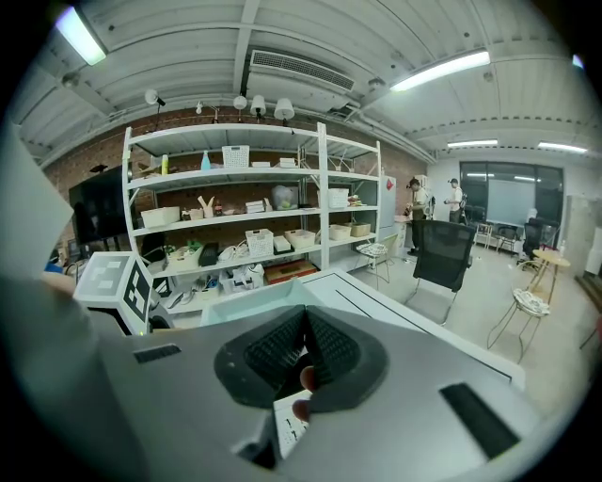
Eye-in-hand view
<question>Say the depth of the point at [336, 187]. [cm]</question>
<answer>The point at [336, 187] sits about 229.7 cm away.</answer>
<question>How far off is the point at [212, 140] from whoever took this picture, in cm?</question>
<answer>Maybe 120.7 cm.</answer>
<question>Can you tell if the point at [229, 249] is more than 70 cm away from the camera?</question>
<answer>Yes.</answer>
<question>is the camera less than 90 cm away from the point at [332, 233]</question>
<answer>No.</answer>
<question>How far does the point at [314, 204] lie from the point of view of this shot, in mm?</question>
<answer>About 2213 mm from the camera.</answer>
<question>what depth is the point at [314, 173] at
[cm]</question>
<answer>Its depth is about 144.2 cm.</answer>
